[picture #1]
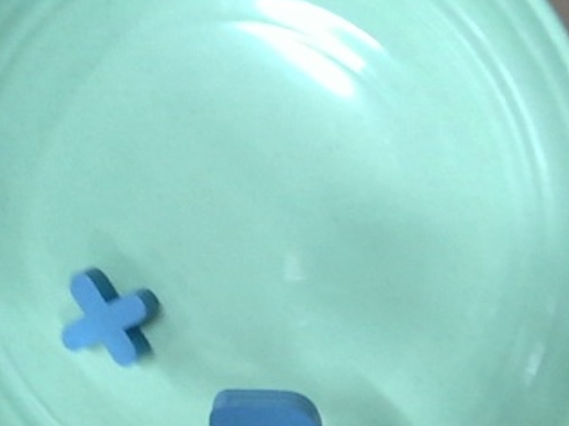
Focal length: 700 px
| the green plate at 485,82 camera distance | 16.4 cm. |
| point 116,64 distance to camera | 19.2 cm. |
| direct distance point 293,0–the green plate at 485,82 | 5.2 cm. |
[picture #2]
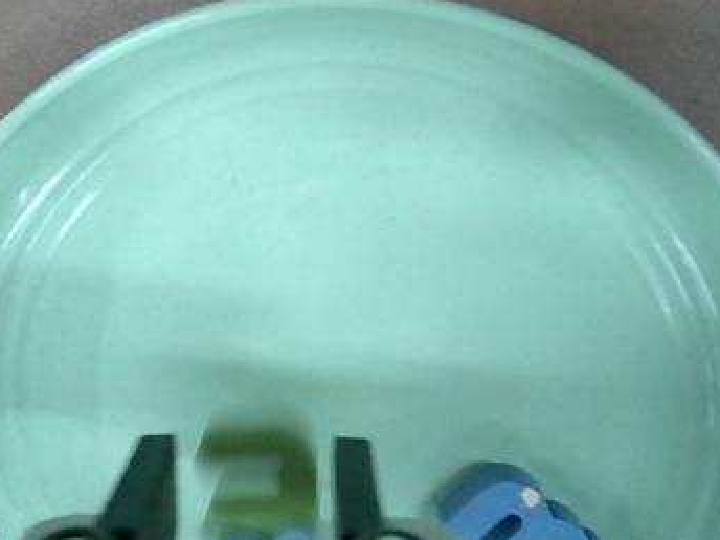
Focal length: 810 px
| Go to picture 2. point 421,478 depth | 20.0 cm. |
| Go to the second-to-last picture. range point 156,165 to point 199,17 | 4.1 cm. |
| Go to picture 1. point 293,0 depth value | 17.8 cm. |
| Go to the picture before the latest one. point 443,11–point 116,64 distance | 8.7 cm. |
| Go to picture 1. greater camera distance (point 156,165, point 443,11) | Point 156,165. |
